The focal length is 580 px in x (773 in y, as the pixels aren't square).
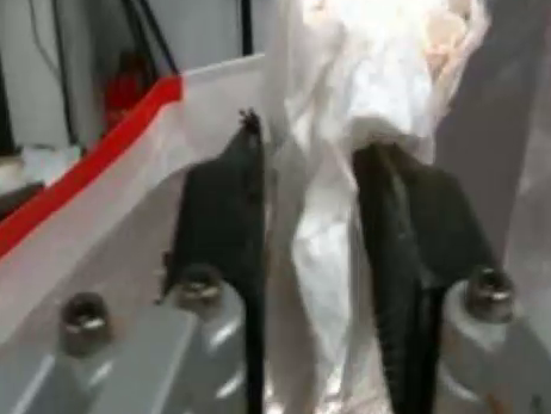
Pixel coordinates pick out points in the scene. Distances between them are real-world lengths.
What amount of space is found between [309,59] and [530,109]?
235mm

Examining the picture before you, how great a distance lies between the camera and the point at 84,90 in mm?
2085

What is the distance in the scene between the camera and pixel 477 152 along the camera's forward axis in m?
0.31

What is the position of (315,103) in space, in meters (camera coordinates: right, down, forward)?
(0.008, -0.016, 0.118)

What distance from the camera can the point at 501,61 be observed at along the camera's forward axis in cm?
29.5

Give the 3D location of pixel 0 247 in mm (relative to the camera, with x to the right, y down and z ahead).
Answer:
(-79, 9, 166)

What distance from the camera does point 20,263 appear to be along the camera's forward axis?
0.17 m

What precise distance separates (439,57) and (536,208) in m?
0.24

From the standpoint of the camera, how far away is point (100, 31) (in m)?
2.54

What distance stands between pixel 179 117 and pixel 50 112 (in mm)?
1682

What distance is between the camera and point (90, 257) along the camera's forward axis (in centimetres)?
19.9

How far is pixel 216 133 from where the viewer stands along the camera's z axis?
23.1 cm

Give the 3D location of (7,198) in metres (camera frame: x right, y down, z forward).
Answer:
(-0.490, -0.013, 1.049)

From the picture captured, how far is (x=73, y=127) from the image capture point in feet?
6.12

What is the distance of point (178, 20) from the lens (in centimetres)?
294.4
